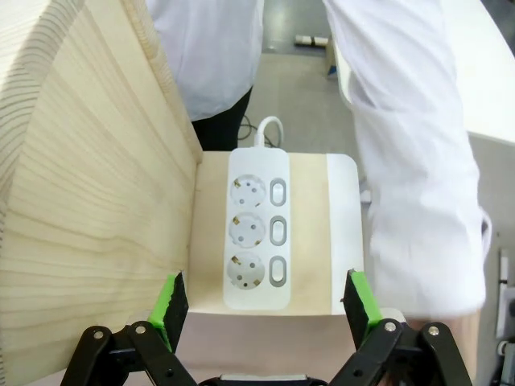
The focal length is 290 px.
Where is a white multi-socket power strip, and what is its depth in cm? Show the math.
Position in the image: (258, 229)
Opposite edges: (257, 147), (257, 310)
Apparent size = 310 - 147 = 163 px
Real size ≈ 17.4 cm
Distance from the camera = focal length * real size / apparent size = 290 * 17.4 / 163 = 31.0 cm
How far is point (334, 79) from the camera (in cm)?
150.3
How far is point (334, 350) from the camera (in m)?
0.35
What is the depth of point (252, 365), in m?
0.34
